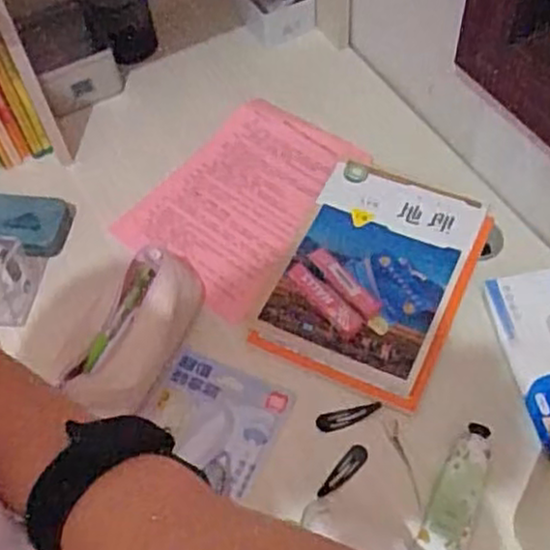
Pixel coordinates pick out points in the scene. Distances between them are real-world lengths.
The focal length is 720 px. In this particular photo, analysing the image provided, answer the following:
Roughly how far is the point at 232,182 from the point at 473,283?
12.53 inches

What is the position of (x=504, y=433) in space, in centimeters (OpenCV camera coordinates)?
(21.4, 14.7, 67.5)

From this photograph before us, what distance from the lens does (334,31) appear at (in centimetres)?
107.1

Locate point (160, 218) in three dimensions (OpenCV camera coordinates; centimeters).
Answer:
(-14.0, -6.9, 87.5)

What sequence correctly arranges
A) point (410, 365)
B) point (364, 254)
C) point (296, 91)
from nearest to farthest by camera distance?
1. point (410, 365)
2. point (364, 254)
3. point (296, 91)

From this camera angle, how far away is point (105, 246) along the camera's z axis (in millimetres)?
843

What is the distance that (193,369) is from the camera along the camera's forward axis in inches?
29.36

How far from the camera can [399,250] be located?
798 mm

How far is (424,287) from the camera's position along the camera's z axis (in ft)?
2.517

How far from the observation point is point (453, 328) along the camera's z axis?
0.758 m

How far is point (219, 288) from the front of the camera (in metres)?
0.798

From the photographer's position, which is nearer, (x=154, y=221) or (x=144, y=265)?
(x=144, y=265)

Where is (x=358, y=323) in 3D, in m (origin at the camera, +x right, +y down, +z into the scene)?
(0.086, 0.050, 0.749)

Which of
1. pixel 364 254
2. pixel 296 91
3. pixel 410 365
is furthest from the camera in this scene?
pixel 296 91

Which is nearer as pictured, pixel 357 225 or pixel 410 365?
pixel 410 365

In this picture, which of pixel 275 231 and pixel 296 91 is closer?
pixel 275 231

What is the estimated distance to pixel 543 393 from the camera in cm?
68.3

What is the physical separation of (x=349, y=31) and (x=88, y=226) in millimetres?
493

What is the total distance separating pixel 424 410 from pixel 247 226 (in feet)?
0.976

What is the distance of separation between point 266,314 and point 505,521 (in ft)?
0.990

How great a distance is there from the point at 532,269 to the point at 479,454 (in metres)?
0.224

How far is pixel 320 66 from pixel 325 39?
1.82 inches

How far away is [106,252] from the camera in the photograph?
2.733 feet
